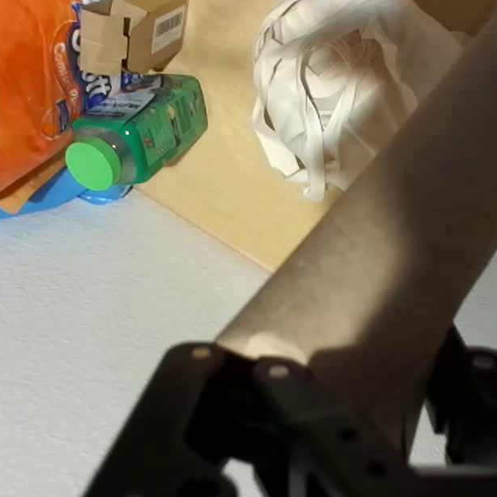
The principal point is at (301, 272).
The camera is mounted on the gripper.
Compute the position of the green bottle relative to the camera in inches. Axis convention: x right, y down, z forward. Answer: (-6.9, -6.5, 26.0)
